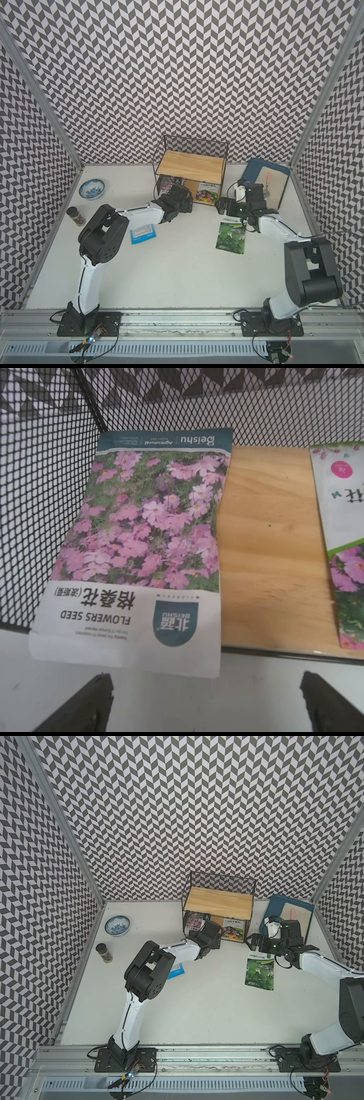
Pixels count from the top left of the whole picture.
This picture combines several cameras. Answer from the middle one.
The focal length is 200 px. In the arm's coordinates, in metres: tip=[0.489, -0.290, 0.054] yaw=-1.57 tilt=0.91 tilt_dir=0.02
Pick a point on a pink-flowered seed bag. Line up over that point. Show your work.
Pink-flowered seed bag: at (140, 544)
Spot straight below the gripper: (195, 673)
Error right in the picture ≈ -0.039 m
Error up in the picture ≈ 0.079 m
Picture right, in the arm's axes = (cos(yaw), sin(yaw)) = (cos(-1.57), sin(-1.57)) = (0.001, -1.000)
Picture up, in the arm's axes = (-sin(yaw), cos(yaw)) = (1.000, 0.001)
Move = error right * picture right + error up * picture up = -0.039 * (0.001, -1.000) + 0.079 * (1.000, 0.001) = (0.079, 0.039) m
Goal = tip + move = (0.489, -0.290) + (0.079, 0.039) = (0.568, -0.251) m
Length of the move = sqrt(0.079^2 + 0.039^2) = 0.088 m
Lined up to begin with (within 0.02 m)? 0.088 >= 0.02, so no
